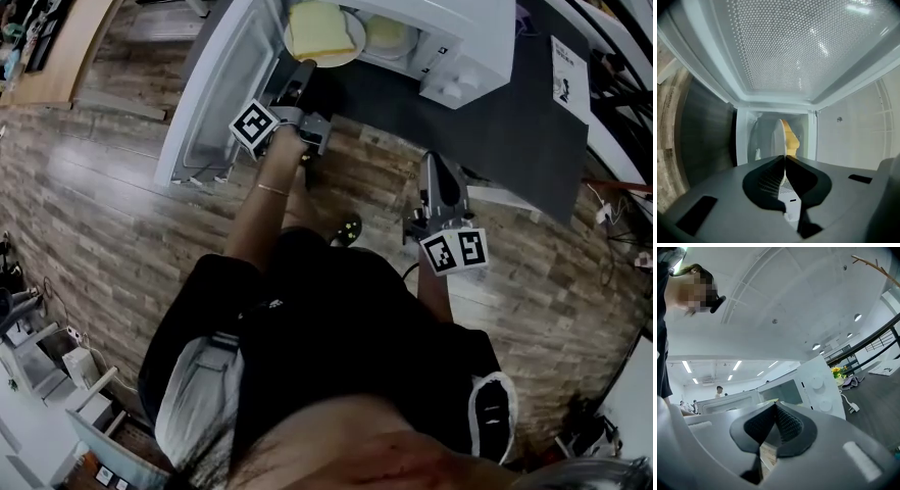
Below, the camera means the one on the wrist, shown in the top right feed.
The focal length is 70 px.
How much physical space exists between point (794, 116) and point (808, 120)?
123 mm

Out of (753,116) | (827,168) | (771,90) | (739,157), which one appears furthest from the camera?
(753,116)

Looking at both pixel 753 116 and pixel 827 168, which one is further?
pixel 753 116

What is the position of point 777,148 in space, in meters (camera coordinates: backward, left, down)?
(-0.124, 0.002, 0.049)

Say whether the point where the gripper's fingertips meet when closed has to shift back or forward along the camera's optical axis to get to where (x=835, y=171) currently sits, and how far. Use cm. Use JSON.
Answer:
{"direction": "back", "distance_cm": 6.1}

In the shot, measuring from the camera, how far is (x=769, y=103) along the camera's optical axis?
15.5 cm

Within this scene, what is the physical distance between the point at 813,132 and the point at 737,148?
0.227m

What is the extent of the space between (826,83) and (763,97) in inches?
4.61

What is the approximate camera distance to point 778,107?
181 mm

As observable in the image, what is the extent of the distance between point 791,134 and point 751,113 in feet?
0.488

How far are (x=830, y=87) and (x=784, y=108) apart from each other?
119mm

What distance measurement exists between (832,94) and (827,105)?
0.049 m

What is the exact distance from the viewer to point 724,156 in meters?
0.150

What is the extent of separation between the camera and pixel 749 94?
0.134 metres

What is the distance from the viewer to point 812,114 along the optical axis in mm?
206

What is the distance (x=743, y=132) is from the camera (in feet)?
0.604

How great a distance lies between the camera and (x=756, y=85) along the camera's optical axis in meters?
0.112

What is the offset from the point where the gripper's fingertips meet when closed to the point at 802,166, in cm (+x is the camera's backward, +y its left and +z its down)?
(3.8, -1.0, -0.3)

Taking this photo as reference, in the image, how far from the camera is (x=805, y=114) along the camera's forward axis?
22.7cm

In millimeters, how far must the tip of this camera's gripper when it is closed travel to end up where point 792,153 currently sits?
7

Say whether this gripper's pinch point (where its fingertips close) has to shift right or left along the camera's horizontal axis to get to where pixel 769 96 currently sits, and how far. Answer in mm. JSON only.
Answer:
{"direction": "left", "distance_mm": 34}

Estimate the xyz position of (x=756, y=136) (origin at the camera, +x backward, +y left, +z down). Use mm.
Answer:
(-350, 108, 75)

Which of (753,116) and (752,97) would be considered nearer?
(752,97)

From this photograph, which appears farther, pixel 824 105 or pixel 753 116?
pixel 753 116

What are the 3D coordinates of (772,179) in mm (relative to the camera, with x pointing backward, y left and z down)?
(-76, 8, 72)

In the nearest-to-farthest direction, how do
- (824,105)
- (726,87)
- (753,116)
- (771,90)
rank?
(726,87) < (771,90) < (824,105) < (753,116)

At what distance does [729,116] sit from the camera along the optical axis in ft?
0.590
